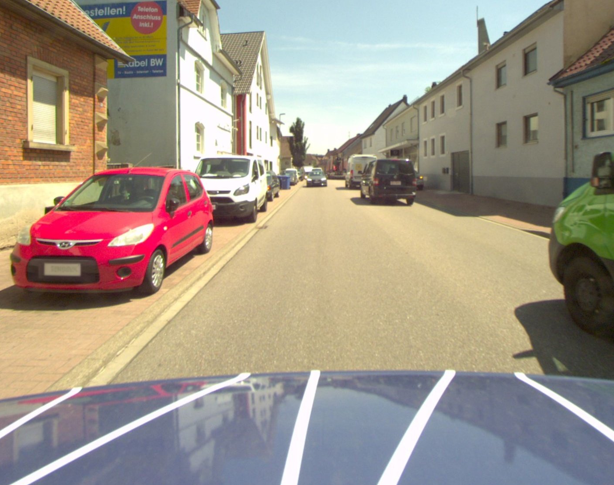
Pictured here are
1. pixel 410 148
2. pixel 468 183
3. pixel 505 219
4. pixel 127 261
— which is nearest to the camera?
pixel 127 261

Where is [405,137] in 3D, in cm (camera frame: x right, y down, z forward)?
(945, -987, 3633)

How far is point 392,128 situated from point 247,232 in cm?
3607

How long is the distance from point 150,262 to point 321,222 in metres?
7.75

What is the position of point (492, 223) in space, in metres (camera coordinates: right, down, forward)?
(5.56, -0.58, 11.83)

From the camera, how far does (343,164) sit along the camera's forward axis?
70.6 meters

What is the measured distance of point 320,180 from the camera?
33301 mm

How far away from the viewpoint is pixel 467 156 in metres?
21.8

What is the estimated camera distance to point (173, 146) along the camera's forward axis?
15.2 metres

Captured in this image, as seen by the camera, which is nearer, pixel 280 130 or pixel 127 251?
pixel 127 251

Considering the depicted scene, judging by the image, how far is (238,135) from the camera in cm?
2908

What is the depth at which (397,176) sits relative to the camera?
50.0ft

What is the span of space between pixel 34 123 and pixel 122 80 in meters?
8.09

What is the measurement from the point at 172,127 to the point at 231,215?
660cm

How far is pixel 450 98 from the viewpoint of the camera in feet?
77.1

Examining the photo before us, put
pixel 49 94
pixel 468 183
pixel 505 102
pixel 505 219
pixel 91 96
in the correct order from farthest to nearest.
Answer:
1. pixel 468 183
2. pixel 505 102
3. pixel 505 219
4. pixel 91 96
5. pixel 49 94

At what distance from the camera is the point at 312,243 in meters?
9.08

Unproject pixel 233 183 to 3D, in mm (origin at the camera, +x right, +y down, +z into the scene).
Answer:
(-1993, -1648, 10937)

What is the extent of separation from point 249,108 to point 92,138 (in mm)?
21538

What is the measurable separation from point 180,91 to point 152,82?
42.4 inches

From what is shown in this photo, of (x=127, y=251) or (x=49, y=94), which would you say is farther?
(x=49, y=94)

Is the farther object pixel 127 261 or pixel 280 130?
pixel 280 130

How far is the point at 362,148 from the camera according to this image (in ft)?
241
